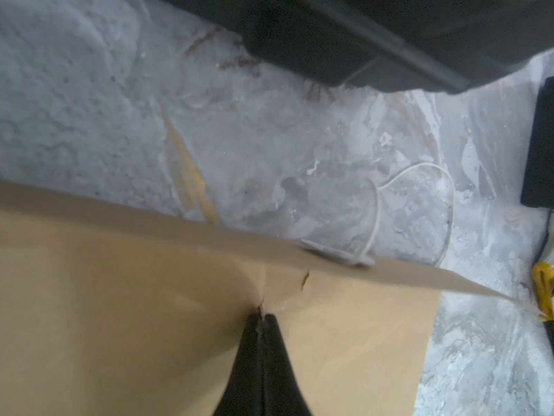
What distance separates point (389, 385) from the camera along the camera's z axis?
14.7 centimetres

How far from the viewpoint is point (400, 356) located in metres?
0.146

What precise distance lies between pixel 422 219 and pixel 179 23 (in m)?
0.153

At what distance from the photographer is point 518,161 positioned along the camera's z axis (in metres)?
0.194

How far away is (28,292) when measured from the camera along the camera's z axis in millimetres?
60

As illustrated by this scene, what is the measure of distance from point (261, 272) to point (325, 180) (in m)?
0.048

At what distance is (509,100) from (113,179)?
252 millimetres

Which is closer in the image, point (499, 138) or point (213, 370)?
point (213, 370)

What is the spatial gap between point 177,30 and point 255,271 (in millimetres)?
81

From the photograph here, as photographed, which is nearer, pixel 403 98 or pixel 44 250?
pixel 44 250

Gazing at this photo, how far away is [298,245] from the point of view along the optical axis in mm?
105

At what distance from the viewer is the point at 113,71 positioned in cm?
6.3

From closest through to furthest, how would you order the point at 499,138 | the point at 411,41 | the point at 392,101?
1. the point at 411,41
2. the point at 392,101
3. the point at 499,138

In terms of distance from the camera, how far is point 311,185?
0.339 feet

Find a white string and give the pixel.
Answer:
(377, 216)

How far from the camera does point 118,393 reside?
0.251 feet

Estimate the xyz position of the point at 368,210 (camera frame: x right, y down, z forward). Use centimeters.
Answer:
(4.6, 0.1, 12.2)

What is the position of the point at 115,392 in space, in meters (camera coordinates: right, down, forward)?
(-0.053, 0.057, 0.076)
